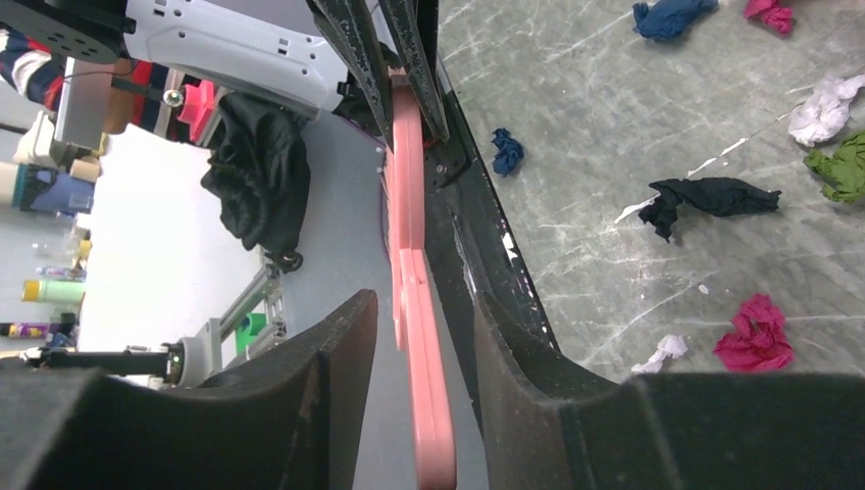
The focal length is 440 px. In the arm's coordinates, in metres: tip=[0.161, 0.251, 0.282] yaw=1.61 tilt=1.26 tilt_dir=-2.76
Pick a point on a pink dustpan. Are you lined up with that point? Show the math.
Pink dustpan: at (404, 168)
Going straight down, the gripper lands at: (423, 298)
Gap right in the image ≈ 0.005 m, after correcting for the viewing angle (in raw pixels, the point is left of the landing spot)
Gap up in the image ≈ 0.042 m
Image right, in the arm's axes = (cos(yaw), sin(yaw)) = (cos(1.61), sin(1.61)) = (-0.039, 0.999)
Image up, in the arm's axes = (-sin(yaw), cos(yaw)) = (-0.999, -0.039)
Move = gap right × image right + gap up × image up = 0.005 × (-0.039, 0.999) + 0.042 × (-0.999, -0.039) = (-0.042, 0.003) m
Target = tip + move = (0.161, 0.251) + (-0.042, 0.003) = (0.119, 0.254) m
Distance to move = √((-0.042)² + 0.003²) = 0.042 m
Lined up (within 0.02 m)? 0.042 ≥ 0.02, so no
